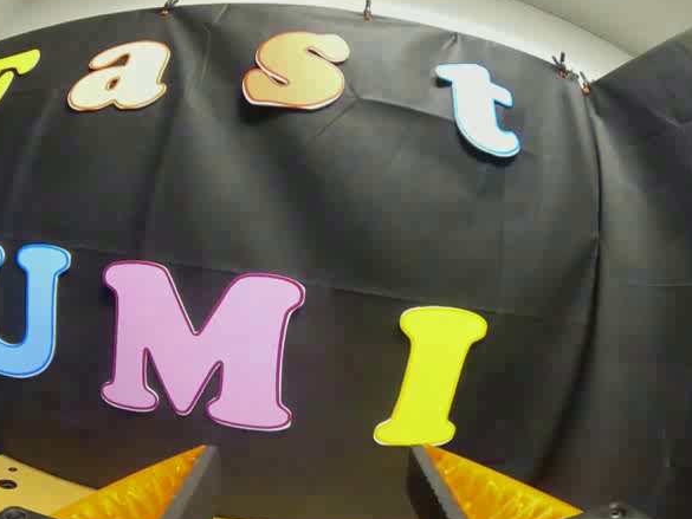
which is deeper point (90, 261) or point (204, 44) Point (204, 44).
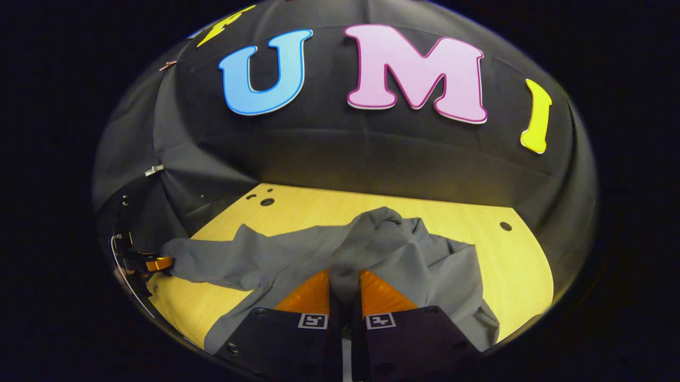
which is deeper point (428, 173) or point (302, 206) Point (302, 206).
